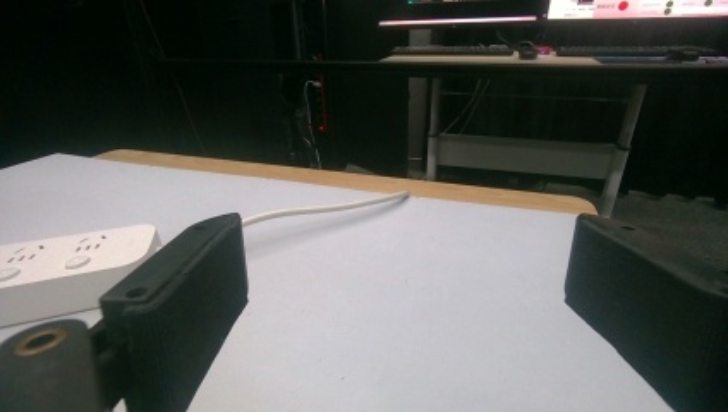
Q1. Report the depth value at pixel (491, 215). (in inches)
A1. 15.4

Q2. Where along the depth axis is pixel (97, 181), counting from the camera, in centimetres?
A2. 50.1

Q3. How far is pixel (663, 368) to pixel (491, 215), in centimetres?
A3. 33.3

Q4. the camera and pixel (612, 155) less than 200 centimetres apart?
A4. Yes

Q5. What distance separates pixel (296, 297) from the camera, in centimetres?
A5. 27.8

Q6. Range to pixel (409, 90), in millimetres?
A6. 1786

